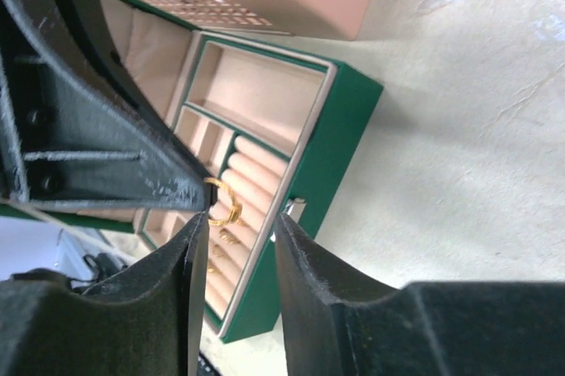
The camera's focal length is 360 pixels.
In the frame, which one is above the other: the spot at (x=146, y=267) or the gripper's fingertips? The gripper's fingertips appear above the spot at (x=146, y=267) in the frame.
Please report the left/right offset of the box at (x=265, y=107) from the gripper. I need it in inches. My estimate is 0.8 in to the right.
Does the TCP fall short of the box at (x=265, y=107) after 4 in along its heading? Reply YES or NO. YES
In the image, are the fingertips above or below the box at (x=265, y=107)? The fingertips appear below the box at (x=265, y=107) in the image.
